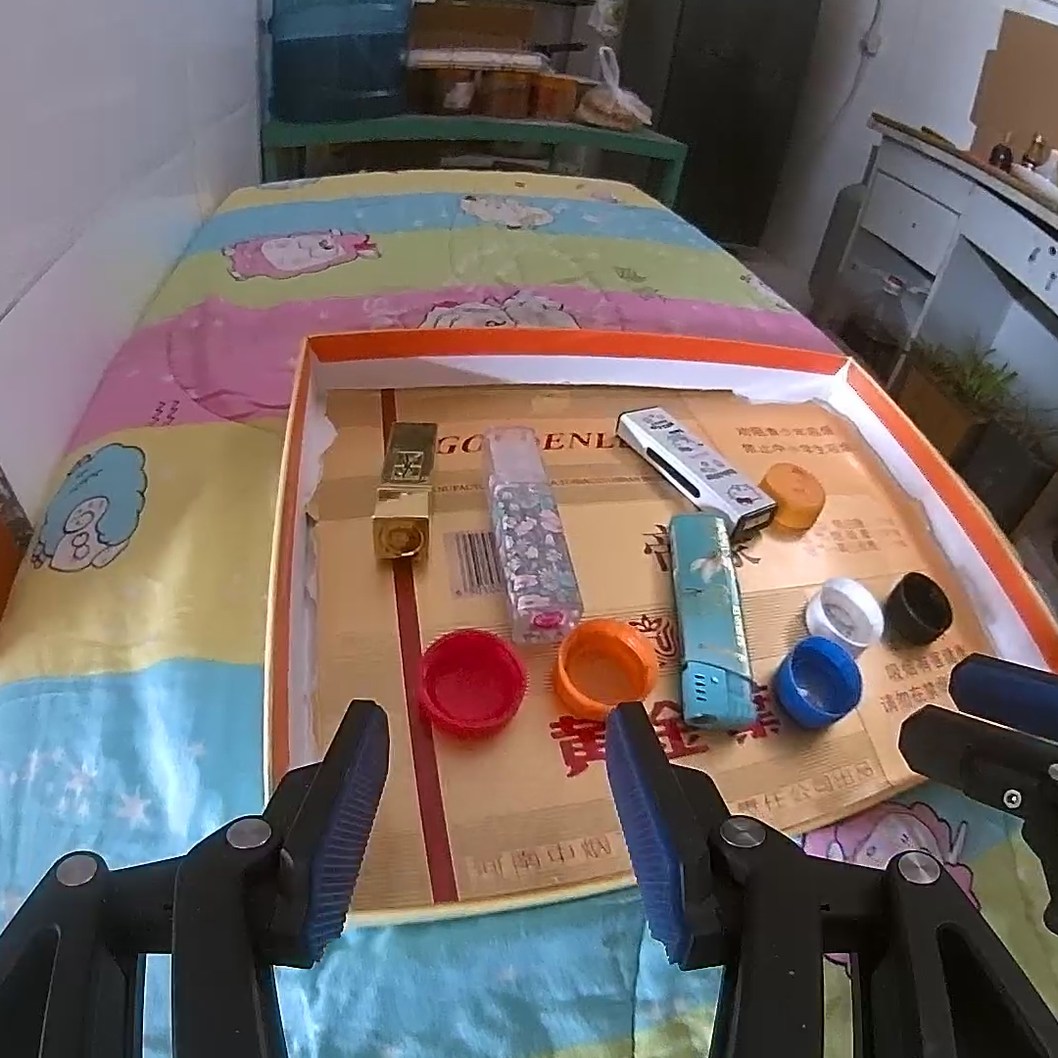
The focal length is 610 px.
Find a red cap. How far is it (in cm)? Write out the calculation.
Location: (471, 673)
Edge pixels: (419, 683), (526, 683)
Apparent size = 526 - 419 = 107 px
Actual size: about 3.1 cm
Distance = focal length * actual size / apparent size = 610 * 3.1 / 107 = 17.7 cm
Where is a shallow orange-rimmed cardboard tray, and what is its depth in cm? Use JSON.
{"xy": [509, 819], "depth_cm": 15.3}
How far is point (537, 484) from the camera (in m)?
0.205
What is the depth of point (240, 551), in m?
0.202
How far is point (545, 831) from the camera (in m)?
0.151
